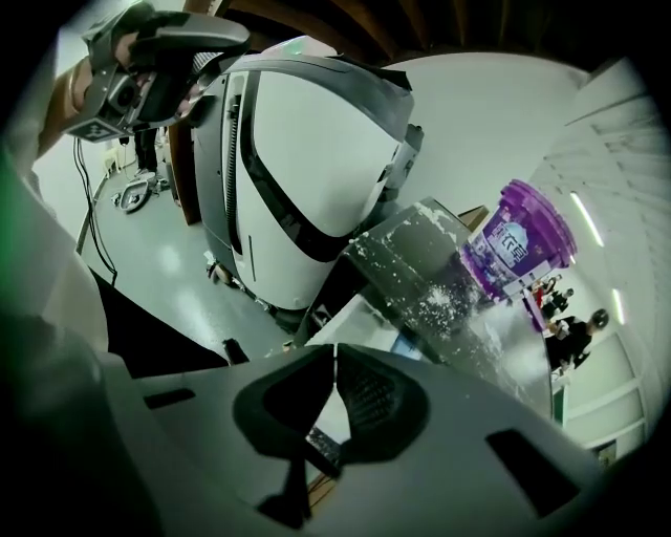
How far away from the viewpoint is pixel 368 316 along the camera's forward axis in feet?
0.751

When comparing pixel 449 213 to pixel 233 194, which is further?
pixel 449 213

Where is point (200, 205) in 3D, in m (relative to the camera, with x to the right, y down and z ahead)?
(-0.560, -0.254, 0.517)

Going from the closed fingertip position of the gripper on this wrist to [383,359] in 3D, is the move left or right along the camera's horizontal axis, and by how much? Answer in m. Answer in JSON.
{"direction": "right", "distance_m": 0.033}

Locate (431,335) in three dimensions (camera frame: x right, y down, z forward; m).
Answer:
(0.083, 0.059, 0.117)

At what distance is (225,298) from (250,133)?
2.990ft

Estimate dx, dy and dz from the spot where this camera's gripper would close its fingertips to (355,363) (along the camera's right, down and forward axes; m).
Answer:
(0.019, 0.004, -0.023)

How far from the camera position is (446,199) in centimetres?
105.6

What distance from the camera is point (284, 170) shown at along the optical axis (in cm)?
30.1

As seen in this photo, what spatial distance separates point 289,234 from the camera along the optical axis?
1.320 feet

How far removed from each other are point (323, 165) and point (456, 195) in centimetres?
127.0

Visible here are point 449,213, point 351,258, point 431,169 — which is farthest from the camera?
point 431,169

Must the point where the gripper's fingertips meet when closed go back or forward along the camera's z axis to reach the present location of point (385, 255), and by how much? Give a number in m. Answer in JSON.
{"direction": "forward", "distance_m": 0.055}

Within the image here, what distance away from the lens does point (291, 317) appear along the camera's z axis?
0.704 metres

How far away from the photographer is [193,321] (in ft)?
2.366

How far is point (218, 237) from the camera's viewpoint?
22.31 inches

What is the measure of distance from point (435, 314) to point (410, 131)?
3.319 feet

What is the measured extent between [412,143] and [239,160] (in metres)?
0.929

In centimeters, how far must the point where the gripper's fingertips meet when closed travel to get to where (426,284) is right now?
12.0

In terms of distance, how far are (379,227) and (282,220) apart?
271 mm

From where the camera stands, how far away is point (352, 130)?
23.6 centimetres

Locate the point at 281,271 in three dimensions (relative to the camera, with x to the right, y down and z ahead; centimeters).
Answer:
(-17.7, 1.7, 50.6)

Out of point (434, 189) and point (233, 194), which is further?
point (434, 189)

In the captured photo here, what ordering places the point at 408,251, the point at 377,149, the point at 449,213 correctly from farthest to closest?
the point at 449,213, the point at 377,149, the point at 408,251

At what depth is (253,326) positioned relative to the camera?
32.32 inches

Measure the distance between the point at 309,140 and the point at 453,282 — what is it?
0.340 metres
